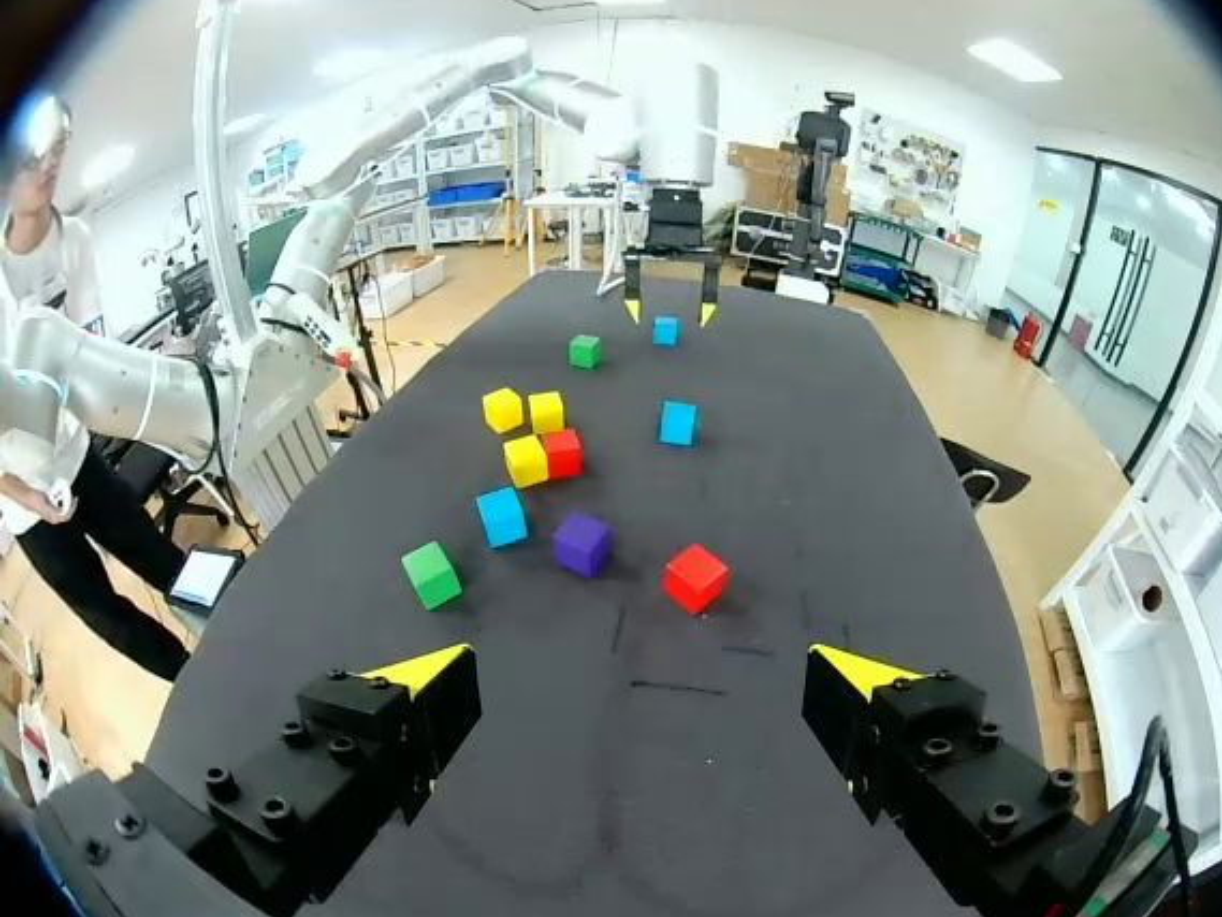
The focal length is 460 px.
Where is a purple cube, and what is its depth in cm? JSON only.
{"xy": [580, 540], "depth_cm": 30.5}
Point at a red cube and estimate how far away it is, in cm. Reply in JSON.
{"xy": [694, 578], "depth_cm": 29.0}
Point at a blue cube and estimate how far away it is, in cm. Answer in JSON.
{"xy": [499, 507], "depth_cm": 32.1}
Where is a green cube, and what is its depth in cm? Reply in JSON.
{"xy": [432, 574], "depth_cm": 27.0}
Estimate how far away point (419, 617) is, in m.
0.28
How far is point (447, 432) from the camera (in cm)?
43.2
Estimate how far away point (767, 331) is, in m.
0.67
